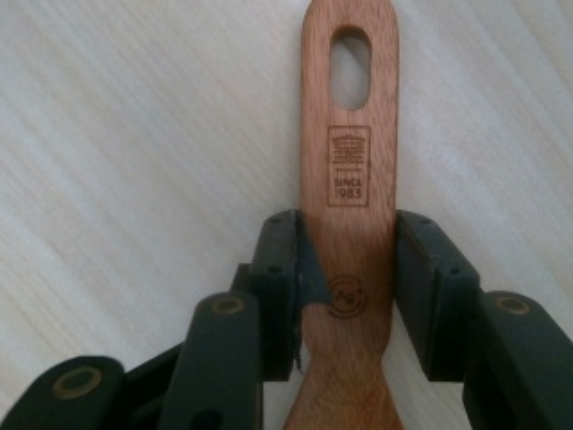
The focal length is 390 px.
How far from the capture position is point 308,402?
9.2 cm

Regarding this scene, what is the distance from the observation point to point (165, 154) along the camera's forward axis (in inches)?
4.56

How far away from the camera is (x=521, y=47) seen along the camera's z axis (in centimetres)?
10.5

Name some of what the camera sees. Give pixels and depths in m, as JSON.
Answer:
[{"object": "spatula", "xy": [348, 108], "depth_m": 0.092}]

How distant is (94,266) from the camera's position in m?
0.121

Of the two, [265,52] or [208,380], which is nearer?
[208,380]

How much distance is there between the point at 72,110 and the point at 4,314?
0.220 feet

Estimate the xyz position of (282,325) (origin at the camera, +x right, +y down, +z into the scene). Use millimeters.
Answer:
(-1, 21, 74)

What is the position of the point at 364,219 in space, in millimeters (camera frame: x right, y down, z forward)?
(18, 1, 90)

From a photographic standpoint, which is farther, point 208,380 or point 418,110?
point 418,110

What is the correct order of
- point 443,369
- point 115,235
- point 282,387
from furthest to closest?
point 115,235 > point 282,387 > point 443,369

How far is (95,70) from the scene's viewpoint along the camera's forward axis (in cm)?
11.4

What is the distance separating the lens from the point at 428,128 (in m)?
0.109

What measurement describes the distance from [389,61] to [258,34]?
0.139ft

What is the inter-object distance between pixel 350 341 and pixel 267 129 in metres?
0.062

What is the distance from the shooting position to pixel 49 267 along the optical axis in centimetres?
12.3

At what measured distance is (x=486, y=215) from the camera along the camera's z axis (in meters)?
0.111

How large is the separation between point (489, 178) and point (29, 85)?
0.447ft
